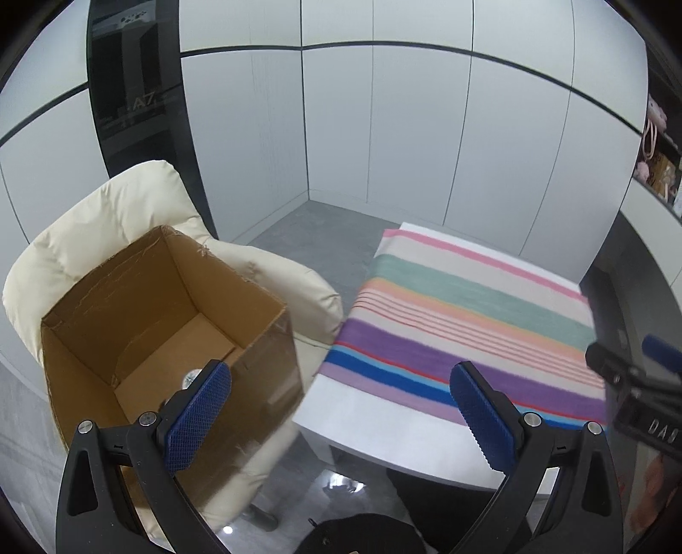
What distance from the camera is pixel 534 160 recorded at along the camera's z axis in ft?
2.710

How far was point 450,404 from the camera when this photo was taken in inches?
12.71

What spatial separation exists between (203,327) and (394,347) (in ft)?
1.159

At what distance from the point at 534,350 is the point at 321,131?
1.457 meters

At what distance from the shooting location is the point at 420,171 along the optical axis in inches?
47.13

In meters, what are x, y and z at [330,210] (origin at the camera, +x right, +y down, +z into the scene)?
(-0.053, -0.483, 1.586)

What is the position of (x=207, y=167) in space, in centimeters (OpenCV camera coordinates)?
(-56.0, -51.1, 92.8)

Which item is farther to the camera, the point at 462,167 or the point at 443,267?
the point at 462,167

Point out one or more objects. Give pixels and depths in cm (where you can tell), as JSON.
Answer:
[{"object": "cream chair", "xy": [106, 212]}, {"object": "cardboard box", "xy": [170, 324], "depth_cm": 43.0}]

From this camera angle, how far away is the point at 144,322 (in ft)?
1.240

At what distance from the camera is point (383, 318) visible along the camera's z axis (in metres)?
0.433

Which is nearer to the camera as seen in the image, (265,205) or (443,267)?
(443,267)

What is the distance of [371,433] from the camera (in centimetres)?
30.3

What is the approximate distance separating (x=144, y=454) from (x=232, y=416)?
0.196 m

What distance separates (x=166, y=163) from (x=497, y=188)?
51.13 inches

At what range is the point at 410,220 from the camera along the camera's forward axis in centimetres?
141.7

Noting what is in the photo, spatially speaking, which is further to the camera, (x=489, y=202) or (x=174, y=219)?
(x=489, y=202)

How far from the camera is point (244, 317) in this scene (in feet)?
1.046
